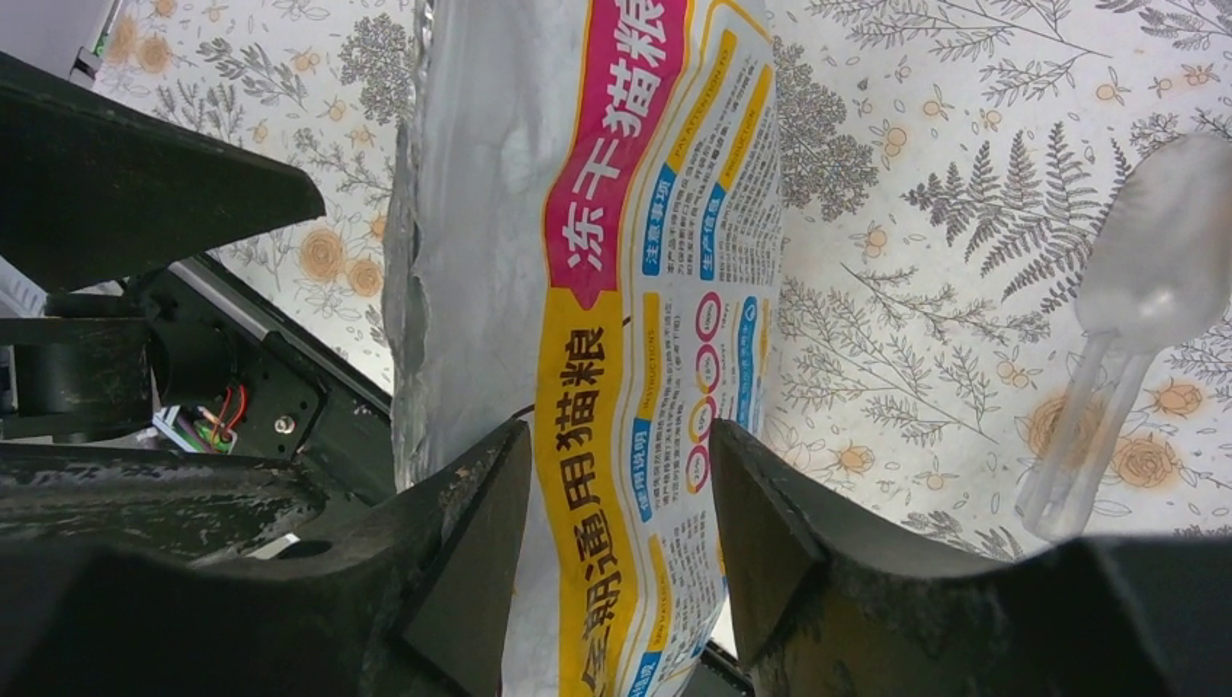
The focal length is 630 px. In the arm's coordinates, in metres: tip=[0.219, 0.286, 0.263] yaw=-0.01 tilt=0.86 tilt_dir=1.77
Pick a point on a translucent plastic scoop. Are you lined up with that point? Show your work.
Translucent plastic scoop: at (1157, 282)
Spot straight below the gripper: (657, 409)
Error right in the picture ≈ 0.237 m
Error up in the picture ≈ 0.048 m
Picture right, in the arm's axes = (cos(yaw), sin(yaw)) = (cos(-0.01), sin(-0.01)) = (1.000, -0.010)
Picture up, in the arm's axes = (-sin(yaw), cos(yaw)) = (0.010, 1.000)
Move = error right · picture right + error up · picture up = 0.237 · (1.000, -0.010) + 0.048 · (0.010, 1.000) = (0.237, 0.046) m
Target = tip + move = (0.219, 0.286) + (0.237, 0.046) = (0.456, 0.332) m
Length of the move = √(0.237² + 0.046²) = 0.241 m
Lined up (within 0.02 m)? 0.241 ≥ 0.02, so no
